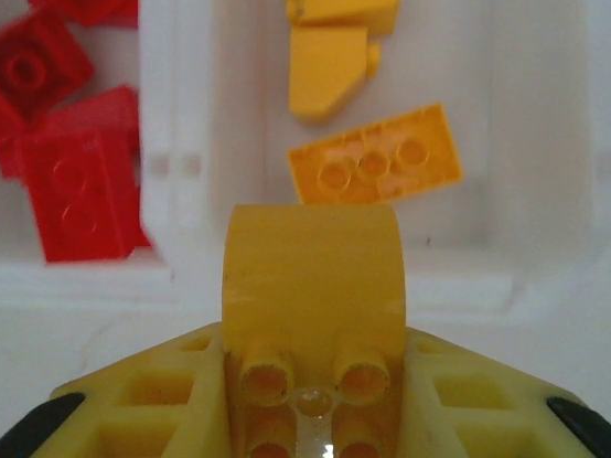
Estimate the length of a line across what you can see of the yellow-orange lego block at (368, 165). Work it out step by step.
Physical size ≈ 6.3 cm
Endpoints: (295, 188), (453, 141)
Size in the image = sqrt((453 - 295)^2 + (188 - 141)^2) = 165 px
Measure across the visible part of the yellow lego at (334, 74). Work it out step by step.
Physical size ≈ 3.4 cm
Endpoints: (290, 74), (374, 74)
Size in the image = 374 - 290 = 84 px
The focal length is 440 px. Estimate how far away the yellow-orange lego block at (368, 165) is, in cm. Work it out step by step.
Depth = focal length * physical size / size in the image = 440 * 6.3 / 165 = 16.8 cm
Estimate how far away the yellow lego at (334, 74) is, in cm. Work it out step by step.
Depth = focal length * physical size / size in the image = 440 * 3.4 / 84 = 17.8 cm
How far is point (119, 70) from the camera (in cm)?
20.3
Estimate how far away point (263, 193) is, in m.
0.190
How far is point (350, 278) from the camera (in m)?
0.076
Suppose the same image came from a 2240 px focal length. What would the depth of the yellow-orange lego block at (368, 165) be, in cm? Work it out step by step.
Depth = focal length * physical size / size in the image = 2240 * 6.3 / 165 = 85.5 cm
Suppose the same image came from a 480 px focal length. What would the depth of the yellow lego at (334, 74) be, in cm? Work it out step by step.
Depth = focal length * physical size / size in the image = 480 * 3.4 / 84 = 19.4 cm
